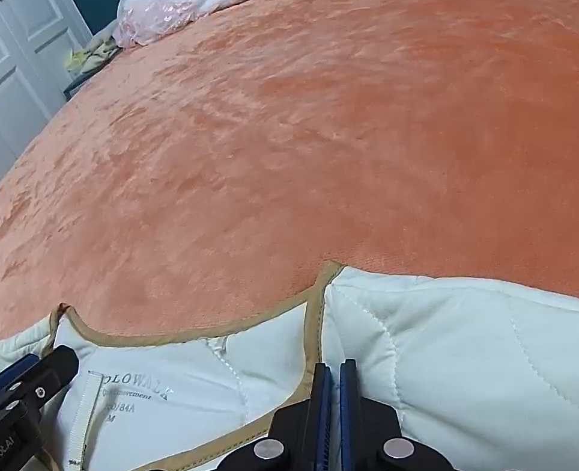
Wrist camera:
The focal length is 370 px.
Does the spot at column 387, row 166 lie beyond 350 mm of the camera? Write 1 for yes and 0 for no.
0
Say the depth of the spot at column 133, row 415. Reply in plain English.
Close to 126 mm.
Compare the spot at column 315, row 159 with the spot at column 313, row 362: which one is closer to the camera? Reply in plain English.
The closer one is the spot at column 313, row 362.
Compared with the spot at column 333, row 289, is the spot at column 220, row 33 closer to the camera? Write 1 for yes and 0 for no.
0
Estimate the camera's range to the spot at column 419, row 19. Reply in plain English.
I'd estimate 307 mm.
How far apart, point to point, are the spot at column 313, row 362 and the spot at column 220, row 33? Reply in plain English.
Roughly 608 mm in a straight line.
